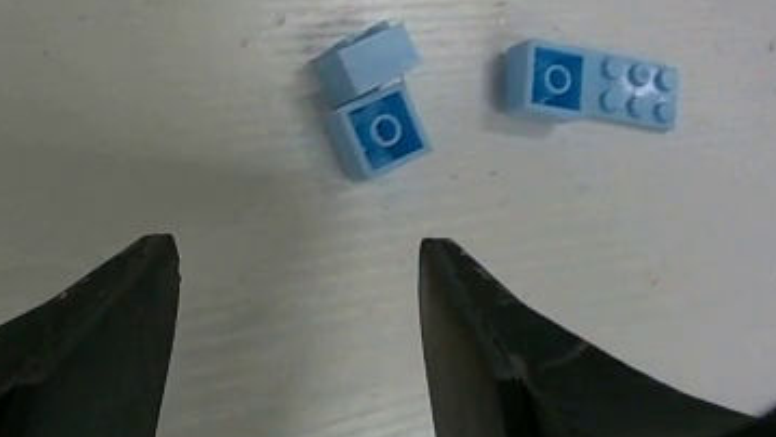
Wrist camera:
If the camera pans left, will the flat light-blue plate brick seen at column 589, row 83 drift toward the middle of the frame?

no

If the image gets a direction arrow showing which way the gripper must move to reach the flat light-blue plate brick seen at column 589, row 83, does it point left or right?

right

